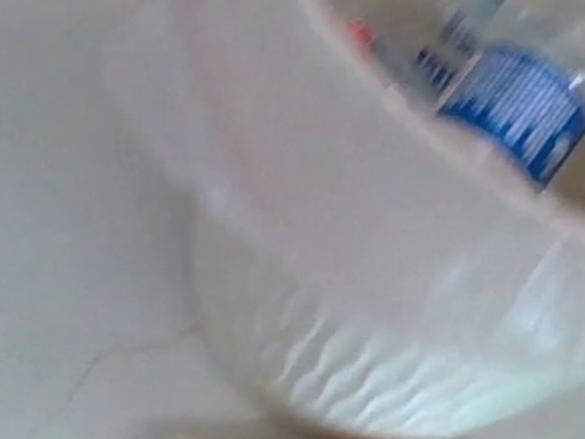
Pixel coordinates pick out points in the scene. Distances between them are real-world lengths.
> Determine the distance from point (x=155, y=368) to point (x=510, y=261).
I'd say 294mm.
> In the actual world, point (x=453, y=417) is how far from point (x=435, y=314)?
The distance is about 146mm.
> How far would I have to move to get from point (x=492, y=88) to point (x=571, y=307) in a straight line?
About 135mm.
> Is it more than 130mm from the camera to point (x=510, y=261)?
Yes.
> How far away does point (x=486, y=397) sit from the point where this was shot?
300mm from the camera.
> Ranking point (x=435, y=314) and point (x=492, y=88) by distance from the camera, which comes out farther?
I'd go with point (x=492, y=88).
